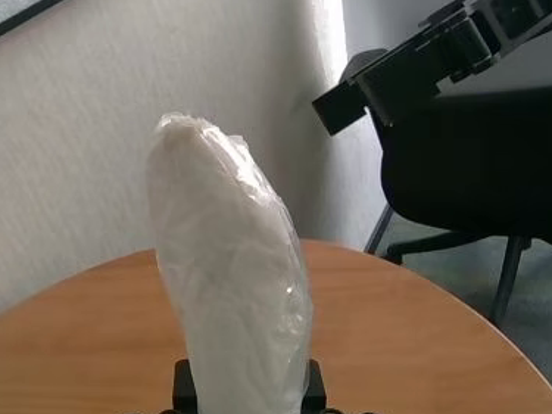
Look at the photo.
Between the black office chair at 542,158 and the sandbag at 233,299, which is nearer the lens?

The sandbag is nearer the lens.

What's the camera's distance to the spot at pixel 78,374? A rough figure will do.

48 centimetres.

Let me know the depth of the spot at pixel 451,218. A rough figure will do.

About 114 centimetres.

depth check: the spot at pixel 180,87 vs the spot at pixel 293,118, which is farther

The spot at pixel 293,118 is further.

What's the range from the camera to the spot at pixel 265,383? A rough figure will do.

Estimated at 15 centimetres.

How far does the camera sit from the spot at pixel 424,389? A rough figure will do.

The depth is 39 centimetres.

